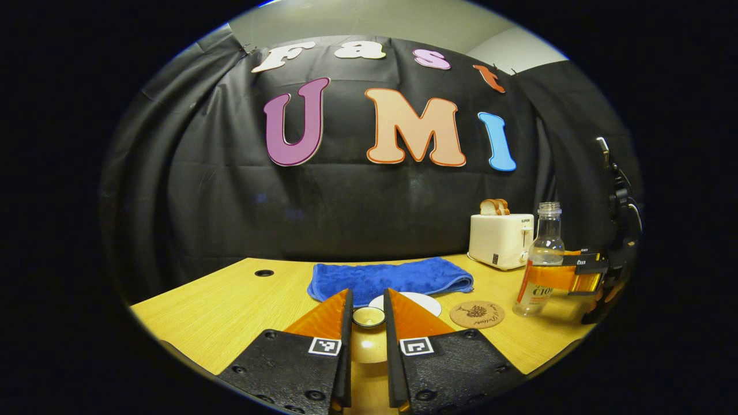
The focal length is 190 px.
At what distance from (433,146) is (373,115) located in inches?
8.81

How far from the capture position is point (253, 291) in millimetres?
289

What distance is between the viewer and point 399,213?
550 millimetres

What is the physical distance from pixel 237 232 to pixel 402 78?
0.885 meters

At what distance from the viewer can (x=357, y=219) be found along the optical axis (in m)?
0.548

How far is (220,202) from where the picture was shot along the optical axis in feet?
1.600

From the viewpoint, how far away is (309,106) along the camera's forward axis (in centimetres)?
42.6

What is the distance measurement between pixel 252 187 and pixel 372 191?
0.397 meters

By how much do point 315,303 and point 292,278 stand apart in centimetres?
14.5

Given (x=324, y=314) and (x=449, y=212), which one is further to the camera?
(x=449, y=212)

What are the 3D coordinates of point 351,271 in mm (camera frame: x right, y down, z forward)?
(-35, 152, 388)

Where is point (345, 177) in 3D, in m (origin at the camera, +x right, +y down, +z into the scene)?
(-0.066, -0.113, 0.531)

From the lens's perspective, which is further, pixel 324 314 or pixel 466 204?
pixel 466 204

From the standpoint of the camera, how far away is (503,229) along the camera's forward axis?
14.47 inches

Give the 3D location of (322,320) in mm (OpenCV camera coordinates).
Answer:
(-28, 74, 90)

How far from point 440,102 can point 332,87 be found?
0.400m

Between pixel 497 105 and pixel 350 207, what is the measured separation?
0.842 metres

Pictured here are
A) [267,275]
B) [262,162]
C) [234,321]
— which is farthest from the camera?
[262,162]

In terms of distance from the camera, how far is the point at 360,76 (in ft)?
1.692

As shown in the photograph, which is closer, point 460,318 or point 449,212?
point 460,318

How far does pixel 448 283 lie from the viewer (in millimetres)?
303

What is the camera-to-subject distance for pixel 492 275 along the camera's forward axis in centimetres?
35.7

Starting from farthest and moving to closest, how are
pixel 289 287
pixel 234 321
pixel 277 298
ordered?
pixel 289 287 → pixel 277 298 → pixel 234 321
